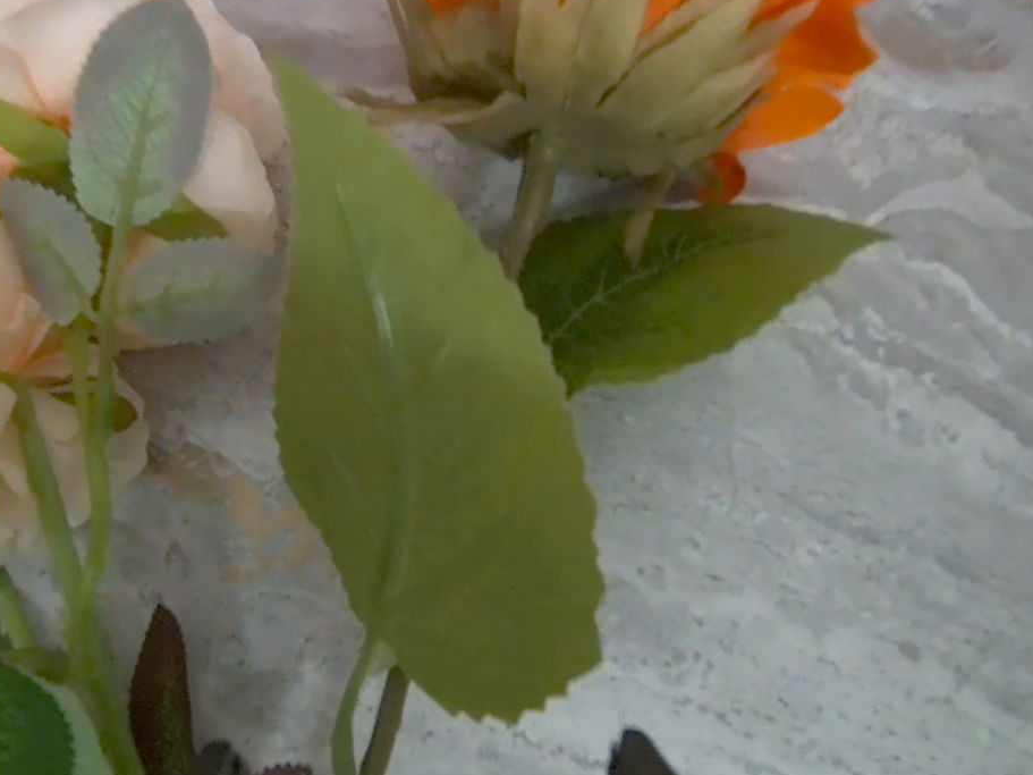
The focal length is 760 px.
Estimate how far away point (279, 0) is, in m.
0.19
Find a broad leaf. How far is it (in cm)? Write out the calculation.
Pixel: (145, 76)
Edges: (74, 103), (208, 117)
Apparent span = √((208 - 74)² + (117 - 103)²) = 135 px
Physical span ≈ 2.3 cm
Distance = focal length · physical span / apparent span = 760 · 2.3 / 135 = 12.9 cm
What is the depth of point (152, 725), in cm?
14.8
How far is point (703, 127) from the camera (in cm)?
13.7
